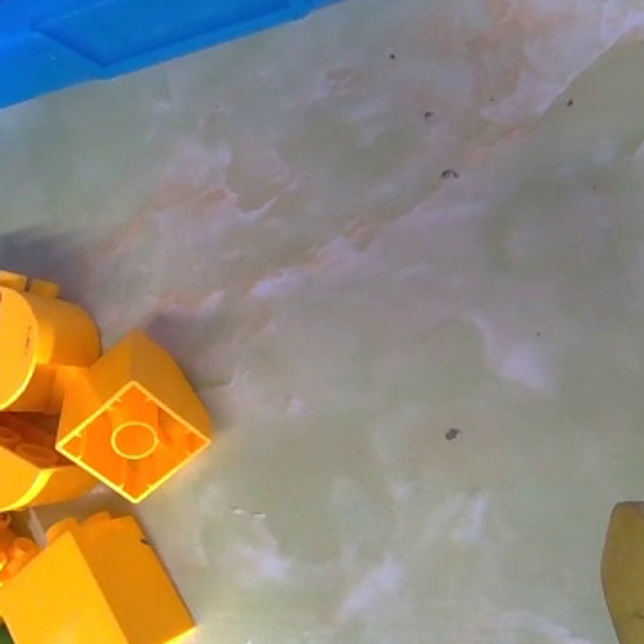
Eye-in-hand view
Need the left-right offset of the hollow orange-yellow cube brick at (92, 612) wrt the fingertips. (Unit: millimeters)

Best guess: 51 mm to the left.

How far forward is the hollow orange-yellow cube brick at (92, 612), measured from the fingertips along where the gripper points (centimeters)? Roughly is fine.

That'd be 7 cm.

